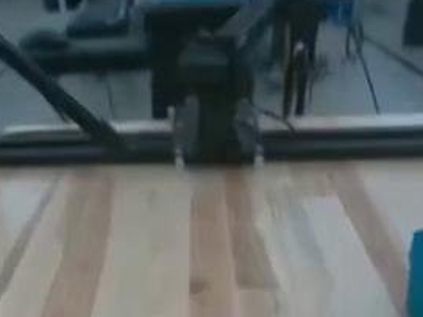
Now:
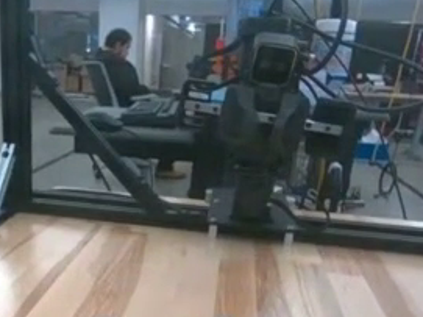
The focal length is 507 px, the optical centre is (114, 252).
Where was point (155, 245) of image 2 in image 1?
[121, 191]
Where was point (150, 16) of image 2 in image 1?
out of view
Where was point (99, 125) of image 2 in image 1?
[44, 45]
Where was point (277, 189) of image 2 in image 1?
[241, 108]
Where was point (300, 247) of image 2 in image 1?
[271, 168]
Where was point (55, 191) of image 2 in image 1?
[8, 137]
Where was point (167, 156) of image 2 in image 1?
[123, 66]
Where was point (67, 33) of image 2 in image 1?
out of view
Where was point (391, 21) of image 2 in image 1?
out of view
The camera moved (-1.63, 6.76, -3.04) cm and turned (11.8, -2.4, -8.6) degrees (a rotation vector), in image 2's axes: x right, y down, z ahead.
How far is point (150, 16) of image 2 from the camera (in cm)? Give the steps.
Match in image 1: out of view, so can't triangulate
Depth by eye ≈ 363.8 cm
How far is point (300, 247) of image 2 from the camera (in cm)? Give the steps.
Match in image 1: (271, 168)
Lens distortion: small
Corrected for the turn = (271, 168) rotated by (-11.8, 2.4, 8.6) degrees = (296, 298)
Disparity in y = 298 − 247 = 51 px
Pixels from centre = 298 − 252 = 46 px
Depth = (focal length × move down − pixels from centre × move ahead) / disparity = (507 × 6.76 − 46 × (-3.04)) / 51 = (3427.32 − (-139.84)) / 51 = 3567.16 / 51 = 69.9 cm
